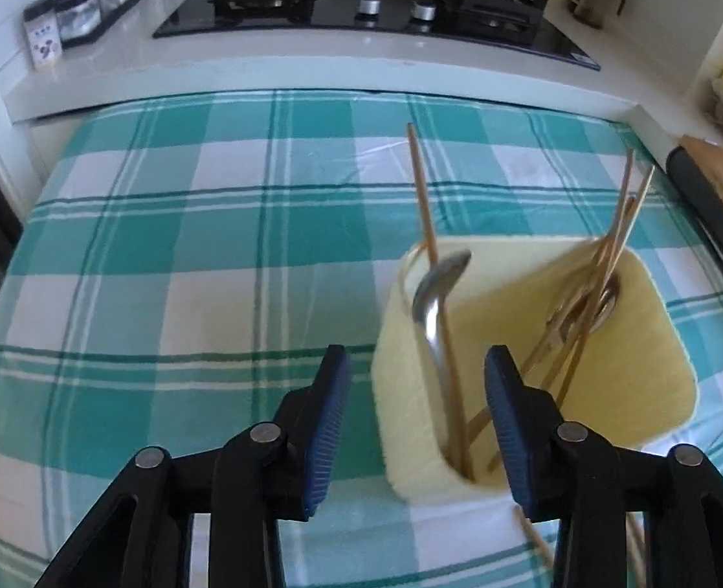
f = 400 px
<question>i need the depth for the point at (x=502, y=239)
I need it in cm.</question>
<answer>20.2 cm</answer>
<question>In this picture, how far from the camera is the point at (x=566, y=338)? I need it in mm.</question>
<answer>224 mm</answer>
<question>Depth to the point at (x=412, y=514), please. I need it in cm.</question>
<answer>23.6 cm</answer>
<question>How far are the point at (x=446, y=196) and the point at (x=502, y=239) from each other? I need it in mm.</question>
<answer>199 mm</answer>
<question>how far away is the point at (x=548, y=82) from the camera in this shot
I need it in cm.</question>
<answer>46.8 cm</answer>
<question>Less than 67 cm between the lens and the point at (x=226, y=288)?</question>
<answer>Yep</answer>
